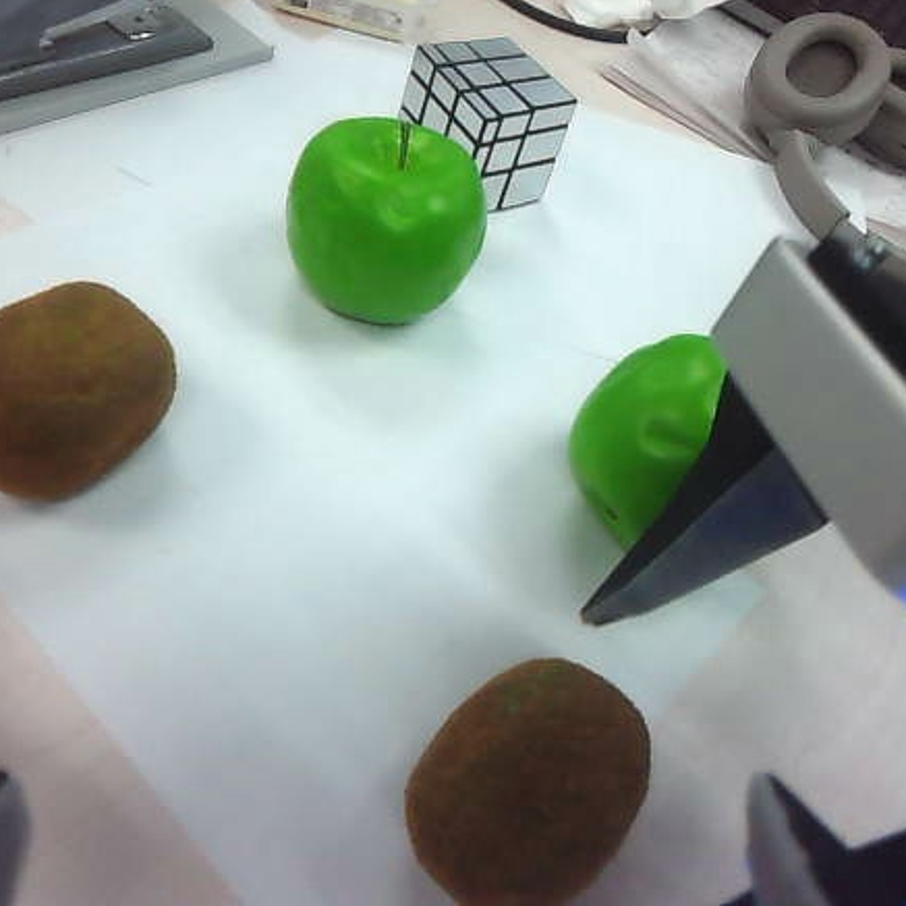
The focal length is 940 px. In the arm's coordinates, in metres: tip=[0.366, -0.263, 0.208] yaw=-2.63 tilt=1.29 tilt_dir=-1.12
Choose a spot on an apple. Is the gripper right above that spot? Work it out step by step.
Apple: pixel (386, 202)
Going straight down, the gripper lands: below the image
Gap right in the image ≈ -0.004 m
Gap up in the image ≈ 0.252 m
Image right, in the arm's axes = (cos(yaw), sin(yaw)) = (cos(-2.63), sin(-2.63)) = (-0.872, -0.490)
Image up, in the arm's axes = (-sin(yaw), cos(yaw)) = (0.490, -0.872)
Move = gap right × image right + gap up × image up = -0.004 × (-0.872, -0.490) + 0.252 × (0.490, -0.872) = (0.127, -0.218) m
Goal = tip + move = (0.366, -0.263) + (0.127, -0.218) = (0.493, -0.481) m
Distance to move = √(0.127² + (-0.218)²) = 0.252 m
Lined up (within 0.02 m)? 0.252 ≥ 0.02, so no
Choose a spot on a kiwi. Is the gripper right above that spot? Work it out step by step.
Kiwi: pixel (54, 386)
Going straight down, the gripper lands: below the image
Gap right in the image ≈ -0.090 m
Gap up in the image ≈ 0.154 m
Image right, in the arm's axes = (cos(yaw), sin(yaw)) = (cos(-2.63), sin(-2.63)) = (-0.872, -0.490)
Image up, in the arm's axes = (-sin(yaw), cos(yaw)) = (0.490, -0.872)
Move = gap right × image right + gap up × image up = -0.090 × (-0.872, -0.490) + 0.154 × (0.490, -0.872) = (0.154, -0.090) m
Goal = tip + move = (0.366, -0.263) + (0.154, -0.090) = (0.520, -0.353) m
Distance to move = √(0.154² + (-0.090)²) = 0.178 m
Lined up (within 0.02 m)? 0.178 ≥ 0.02, so no
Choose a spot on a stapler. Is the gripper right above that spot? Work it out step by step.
Stapler: pixel (83, 15)
Going straight down, the gripper lands: below the image
Gap right in the image ≈ -0.147 m
Gap up in the image ≈ 0.377 m
Image right, in the arm's axes = (cos(yaw), sin(yaw)) = (cos(-2.63), sin(-2.63)) = (-0.872, -0.490)
Image up, in the arm's axes = (-sin(yaw), cos(yaw)) = (0.490, -0.872)
Move = gap right × image right + gap up × image up = -0.147 × (-0.872, -0.490) + 0.377 × (0.490, -0.872) = (0.313, -0.257) m
Goal = tip + move = (0.366, -0.263) + (0.313, -0.257) = (0.679, -0.520) m
Distance to move = √(0.313² + (-0.257)²) = 0.405 m
Lined up (within 0.02 m)? 0.405 ≥ 0.02, so no
